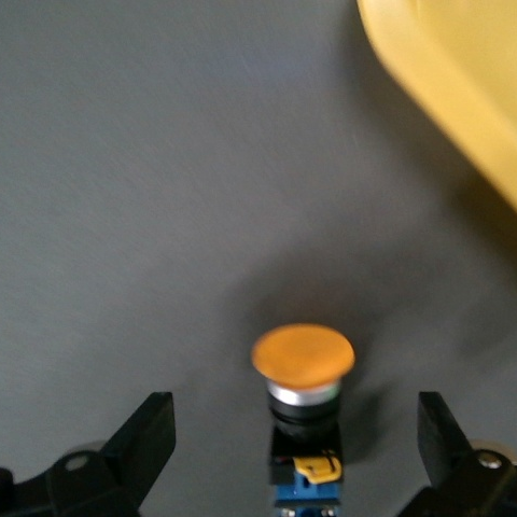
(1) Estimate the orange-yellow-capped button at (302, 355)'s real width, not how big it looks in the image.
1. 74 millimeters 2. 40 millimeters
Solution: 2
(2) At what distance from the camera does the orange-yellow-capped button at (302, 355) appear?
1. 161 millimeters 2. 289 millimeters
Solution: 1
